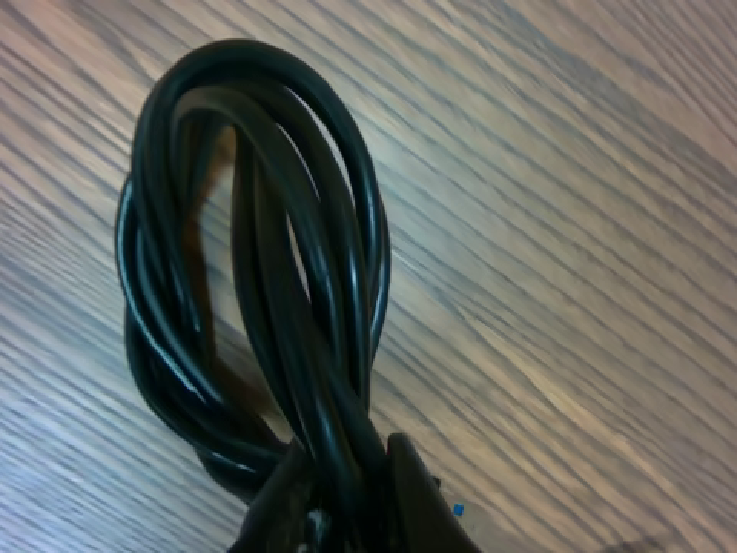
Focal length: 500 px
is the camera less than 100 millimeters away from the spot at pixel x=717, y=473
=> no
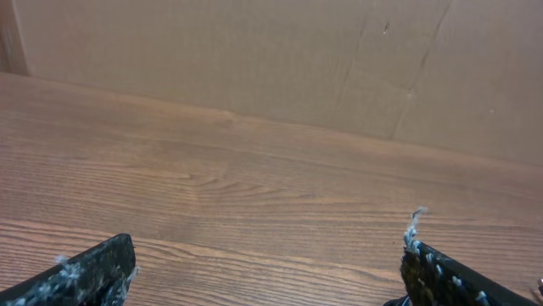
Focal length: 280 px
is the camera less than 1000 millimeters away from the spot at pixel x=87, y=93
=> yes
